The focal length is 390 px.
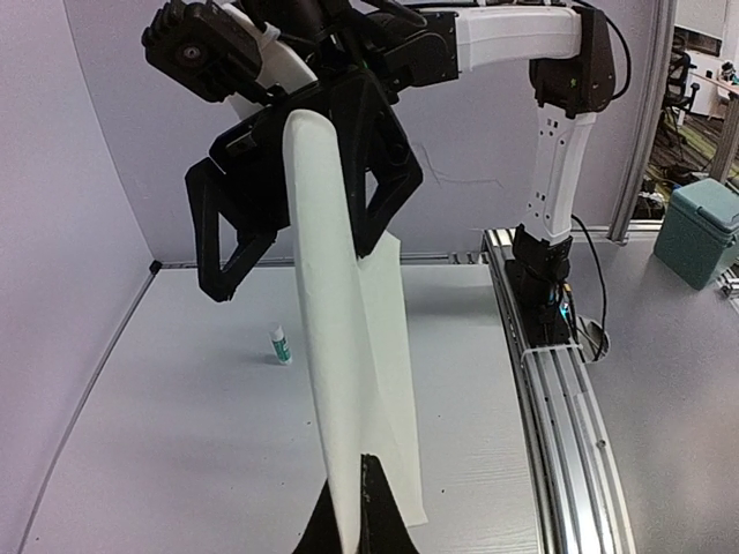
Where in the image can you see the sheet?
(346, 381)

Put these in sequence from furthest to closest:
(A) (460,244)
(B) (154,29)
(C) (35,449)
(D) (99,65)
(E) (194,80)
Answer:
(A) (460,244) → (D) (99,65) → (C) (35,449) → (E) (194,80) → (B) (154,29)

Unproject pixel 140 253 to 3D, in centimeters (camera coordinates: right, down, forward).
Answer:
(-49.0, -3.9, 79.2)

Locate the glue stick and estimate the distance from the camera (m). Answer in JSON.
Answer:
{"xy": [281, 345], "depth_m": 0.564}

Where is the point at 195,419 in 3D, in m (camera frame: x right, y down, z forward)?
(-0.242, 0.221, 0.523)

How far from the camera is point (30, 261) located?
47.6 centimetres

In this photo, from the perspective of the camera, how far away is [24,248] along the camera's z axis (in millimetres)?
464

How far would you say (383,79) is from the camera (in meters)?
0.252

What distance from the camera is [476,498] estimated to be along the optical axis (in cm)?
40.7

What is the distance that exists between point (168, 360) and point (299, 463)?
0.307 m

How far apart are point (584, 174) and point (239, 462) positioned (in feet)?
2.547

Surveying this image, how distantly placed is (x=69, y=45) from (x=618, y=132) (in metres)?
1.038

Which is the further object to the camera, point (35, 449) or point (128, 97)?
point (128, 97)

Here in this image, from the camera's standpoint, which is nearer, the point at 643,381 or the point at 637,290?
the point at 643,381

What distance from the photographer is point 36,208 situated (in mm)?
486

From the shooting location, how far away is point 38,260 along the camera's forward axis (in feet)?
1.620

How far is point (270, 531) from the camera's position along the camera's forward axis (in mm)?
395

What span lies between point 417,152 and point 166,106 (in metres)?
0.463

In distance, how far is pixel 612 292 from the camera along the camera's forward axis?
0.624 m
